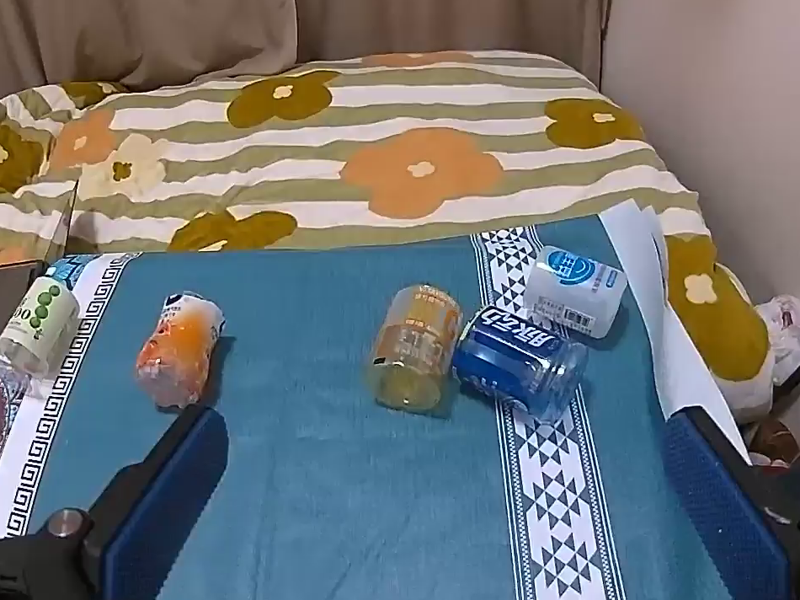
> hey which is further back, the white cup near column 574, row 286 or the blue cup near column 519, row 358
the white cup
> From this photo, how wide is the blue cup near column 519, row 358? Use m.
0.058 m
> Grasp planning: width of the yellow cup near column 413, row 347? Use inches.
2.2 in
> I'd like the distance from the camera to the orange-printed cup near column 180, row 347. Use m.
0.366 m
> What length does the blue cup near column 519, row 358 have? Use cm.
9.1 cm
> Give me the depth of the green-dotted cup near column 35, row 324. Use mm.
377 mm
